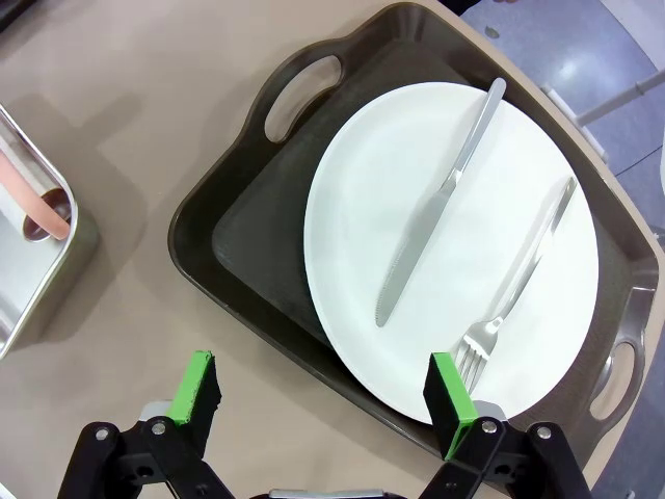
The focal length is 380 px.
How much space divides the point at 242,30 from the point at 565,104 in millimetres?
1622

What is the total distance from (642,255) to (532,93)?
20.9 centimetres

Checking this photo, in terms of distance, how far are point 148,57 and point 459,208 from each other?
0.876 ft

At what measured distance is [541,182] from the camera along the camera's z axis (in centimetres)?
28.1

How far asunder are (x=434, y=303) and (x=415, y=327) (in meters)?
0.022

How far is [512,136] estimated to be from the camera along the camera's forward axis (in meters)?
0.278

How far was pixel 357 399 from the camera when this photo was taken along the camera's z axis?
0.223 metres

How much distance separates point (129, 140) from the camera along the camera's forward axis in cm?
23.3

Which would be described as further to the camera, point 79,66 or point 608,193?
point 608,193

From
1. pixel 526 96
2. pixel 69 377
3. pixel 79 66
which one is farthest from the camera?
pixel 526 96

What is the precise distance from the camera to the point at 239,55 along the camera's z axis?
0.843 ft

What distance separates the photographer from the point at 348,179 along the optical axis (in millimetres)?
239

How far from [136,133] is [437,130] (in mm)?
220

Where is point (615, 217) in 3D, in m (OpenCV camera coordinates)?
(0.285, -0.040, 0.305)

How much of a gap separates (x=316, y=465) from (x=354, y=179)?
19.7 centimetres

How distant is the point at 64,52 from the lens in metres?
0.226

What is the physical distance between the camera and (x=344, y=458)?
24.0 centimetres

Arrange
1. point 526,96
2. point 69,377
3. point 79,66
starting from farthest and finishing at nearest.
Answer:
point 526,96, point 79,66, point 69,377

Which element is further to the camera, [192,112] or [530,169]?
[530,169]

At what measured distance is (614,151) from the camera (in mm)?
1396

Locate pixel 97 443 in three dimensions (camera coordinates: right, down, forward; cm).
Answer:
(-5.9, 4.7, 7.3)

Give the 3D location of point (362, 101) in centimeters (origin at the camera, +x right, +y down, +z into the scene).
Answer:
(2.2, -11.9, 27.1)
